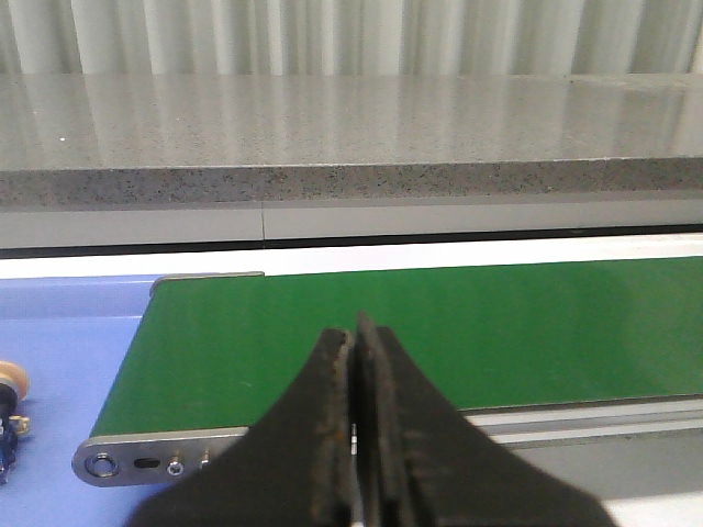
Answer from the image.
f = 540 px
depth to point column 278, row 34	103cm
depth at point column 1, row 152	57cm
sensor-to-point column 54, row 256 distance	58cm
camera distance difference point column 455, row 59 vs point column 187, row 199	52cm
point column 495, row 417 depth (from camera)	27cm
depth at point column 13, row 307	46cm
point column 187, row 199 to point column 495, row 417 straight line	40cm
